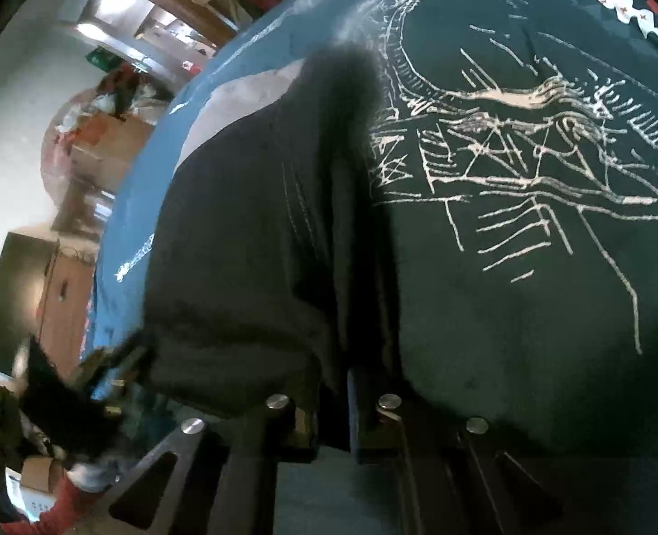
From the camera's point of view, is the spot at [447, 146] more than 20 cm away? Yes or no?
no
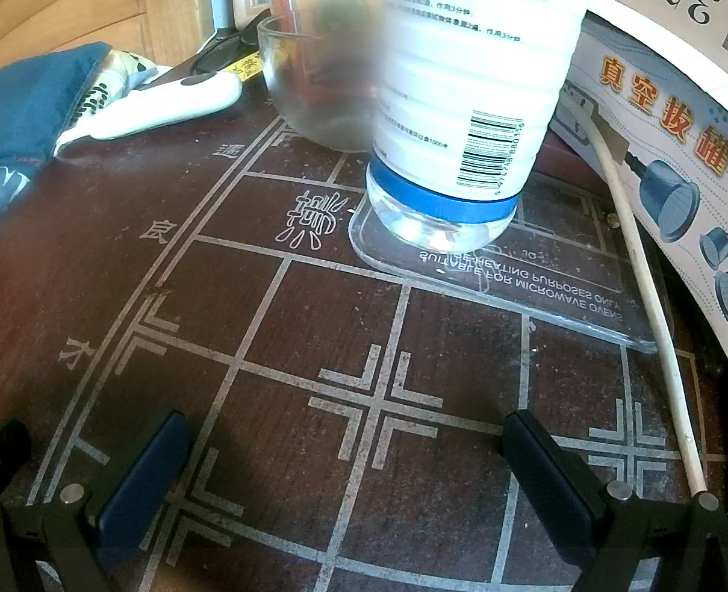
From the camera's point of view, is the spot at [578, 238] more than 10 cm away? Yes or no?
yes
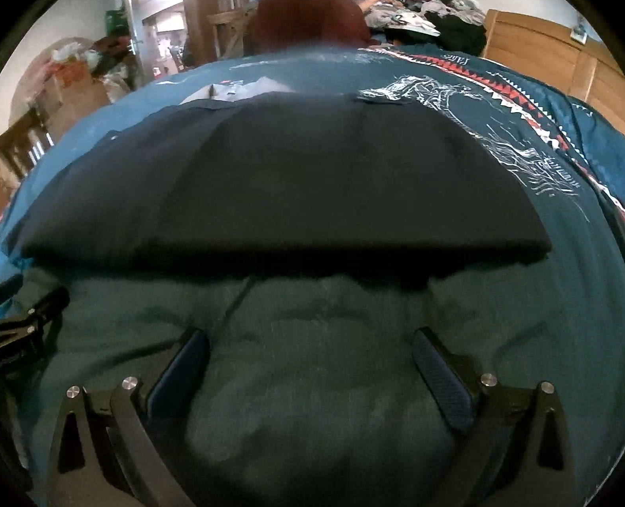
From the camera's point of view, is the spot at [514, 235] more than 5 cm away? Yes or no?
yes
